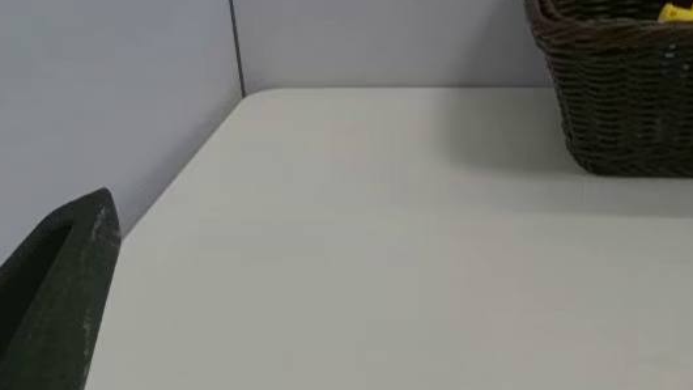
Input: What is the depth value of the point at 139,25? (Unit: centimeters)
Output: I'd estimate 52.5 cm.
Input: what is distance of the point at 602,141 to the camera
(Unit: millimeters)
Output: 488 mm or so.
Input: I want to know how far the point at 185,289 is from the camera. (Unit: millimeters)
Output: 427 mm.
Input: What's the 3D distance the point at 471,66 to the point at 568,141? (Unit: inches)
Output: Best guess: 6.4 in.
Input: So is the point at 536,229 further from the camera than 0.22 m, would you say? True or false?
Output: True
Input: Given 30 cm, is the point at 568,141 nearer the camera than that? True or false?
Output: False
